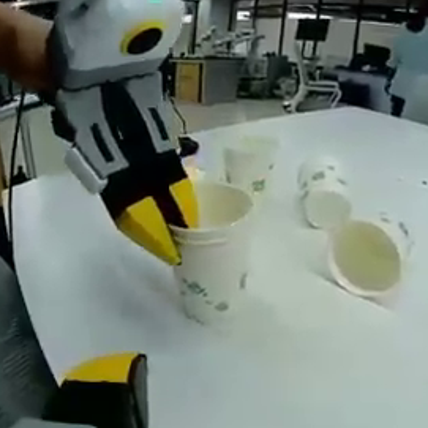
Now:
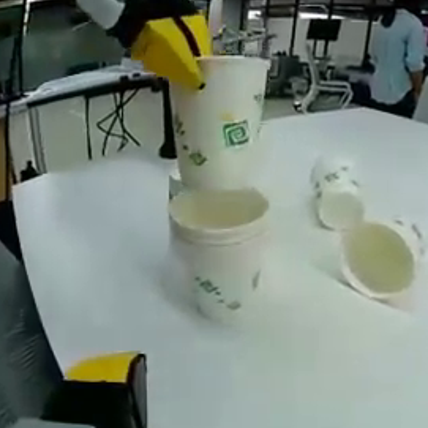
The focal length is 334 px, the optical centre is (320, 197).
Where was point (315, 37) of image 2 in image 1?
[303, 37]
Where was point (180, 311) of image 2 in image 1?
[169, 313]
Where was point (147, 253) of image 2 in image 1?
[136, 256]
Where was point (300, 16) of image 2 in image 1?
[289, 16]
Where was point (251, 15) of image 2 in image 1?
[240, 15]
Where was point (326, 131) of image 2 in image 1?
[314, 131]
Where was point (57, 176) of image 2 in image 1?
[47, 180]
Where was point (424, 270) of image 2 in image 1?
[411, 268]
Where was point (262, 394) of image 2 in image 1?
[252, 394]
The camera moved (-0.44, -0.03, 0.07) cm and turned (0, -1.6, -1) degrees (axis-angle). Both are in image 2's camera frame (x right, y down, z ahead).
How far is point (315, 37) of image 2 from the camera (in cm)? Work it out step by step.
Same point in image 1: (303, 37)
Lens distortion: too large to triangulate
Depth ≈ 410.1 cm
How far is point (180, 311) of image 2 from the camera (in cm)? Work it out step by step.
Same point in image 1: (169, 313)
Lens distortion: too large to triangulate
Depth ≈ 25.3 cm
